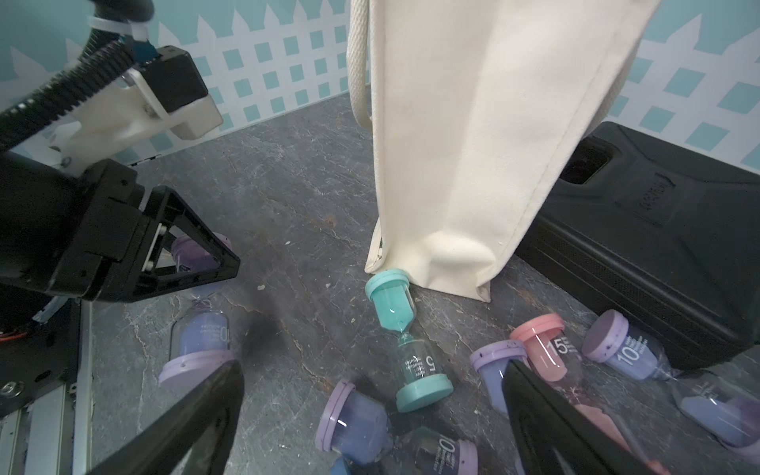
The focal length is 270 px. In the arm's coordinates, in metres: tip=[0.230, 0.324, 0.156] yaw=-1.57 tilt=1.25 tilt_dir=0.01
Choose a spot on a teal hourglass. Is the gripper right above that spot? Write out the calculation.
Teal hourglass: pixel (405, 342)
Going straight down, the gripper lands at: (380, 443)
Error right in the image ≈ 0.021 m
Error up in the image ≈ 0.063 m
Image right, in the arm's axes = (cos(yaw), sin(yaw)) = (cos(-1.57), sin(-1.57)) = (0.001, -1.000)
Image up, in the arm's axes = (-sin(yaw), cos(yaw)) = (1.000, 0.001)
Move = error right · image right + error up · image up = 0.021 · (0.001, -1.000) + 0.063 · (1.000, 0.001) = (0.063, -0.021) m
Target = tip + move = (0.230, 0.324) + (0.063, -0.021) = (0.293, 0.303) m
Distance to move = √(0.063² + (-0.021)²) = 0.066 m
Lined up (within 0.02 m)? 0.066 ≥ 0.02, so no
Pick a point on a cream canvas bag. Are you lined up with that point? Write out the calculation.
Cream canvas bag: pixel (473, 143)
Going straight down, the gripper lands at: (380, 443)
Error right in the image ≈ 0.066 m
Error up in the image ≈ 0.138 m
Image right, in the arm's axes = (cos(yaw), sin(yaw)) = (cos(-1.57), sin(-1.57)) = (0.001, -1.000)
Image up, in the arm's axes = (-sin(yaw), cos(yaw)) = (1.000, 0.001)
Move = error right · image right + error up · image up = 0.066 · (0.001, -1.000) + 0.138 · (1.000, 0.001) = (0.138, -0.066) m
Target = tip + move = (0.230, 0.324) + (0.138, -0.066) = (0.368, 0.258) m
Distance to move = √(0.138² + (-0.066)²) = 0.153 m
Lined up (within 0.02 m)? 0.153 ≥ 0.02, so no
